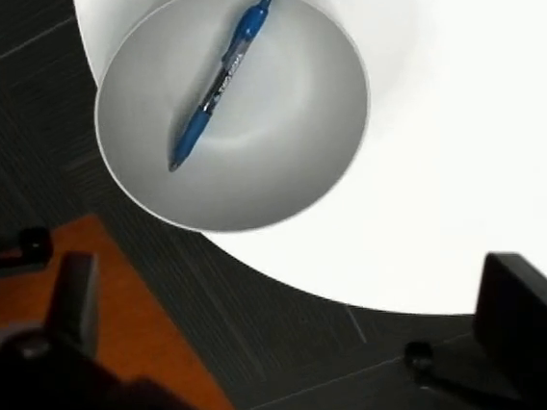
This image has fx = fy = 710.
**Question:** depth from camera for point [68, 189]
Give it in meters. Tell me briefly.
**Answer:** About 1.31 metres from the camera.

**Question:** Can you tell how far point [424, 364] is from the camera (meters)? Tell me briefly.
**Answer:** 1.57 metres.

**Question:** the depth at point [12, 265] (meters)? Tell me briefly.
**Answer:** Its depth is about 1.27 metres.

